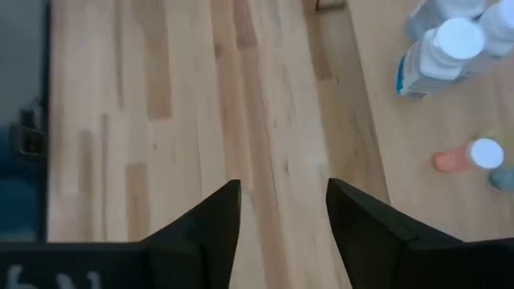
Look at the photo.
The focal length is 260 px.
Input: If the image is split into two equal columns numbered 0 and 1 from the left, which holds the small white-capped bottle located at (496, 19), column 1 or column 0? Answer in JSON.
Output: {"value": "column 1"}
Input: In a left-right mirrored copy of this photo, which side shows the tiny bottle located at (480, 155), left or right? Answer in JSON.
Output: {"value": "left"}
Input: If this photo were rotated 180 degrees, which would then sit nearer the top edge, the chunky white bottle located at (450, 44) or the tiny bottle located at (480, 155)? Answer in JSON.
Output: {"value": "the tiny bottle"}
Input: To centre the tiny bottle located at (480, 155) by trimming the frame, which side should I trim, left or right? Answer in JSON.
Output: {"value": "left"}
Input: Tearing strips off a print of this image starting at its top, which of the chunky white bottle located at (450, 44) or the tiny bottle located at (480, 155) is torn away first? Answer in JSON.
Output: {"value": "the chunky white bottle"}
